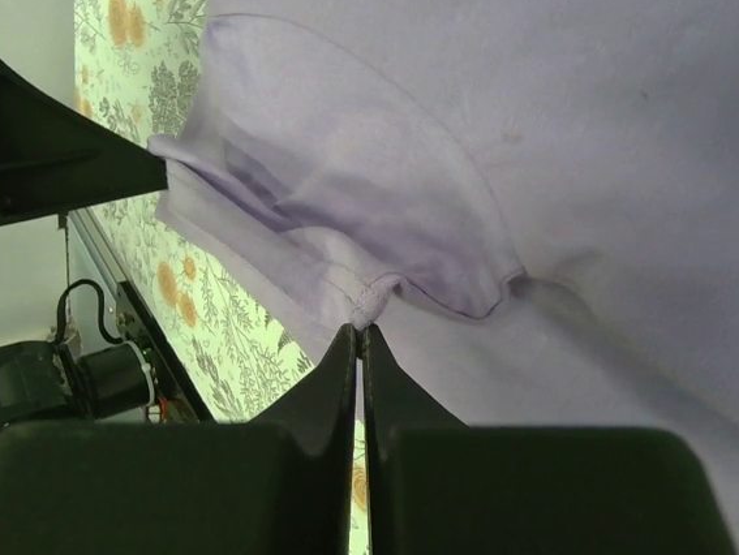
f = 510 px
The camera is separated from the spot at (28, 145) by 22.2 cm.
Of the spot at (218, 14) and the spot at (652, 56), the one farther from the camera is the spot at (218, 14).
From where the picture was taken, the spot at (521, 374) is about 18.4 cm away.
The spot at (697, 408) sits 14.2 cm from the camera.
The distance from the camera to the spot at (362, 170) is 21.6 cm.
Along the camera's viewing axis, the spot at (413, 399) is 9.0 cm out.
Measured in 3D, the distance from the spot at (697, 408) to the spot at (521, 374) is 5.6 cm.
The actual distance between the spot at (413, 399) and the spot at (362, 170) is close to 14.3 cm.
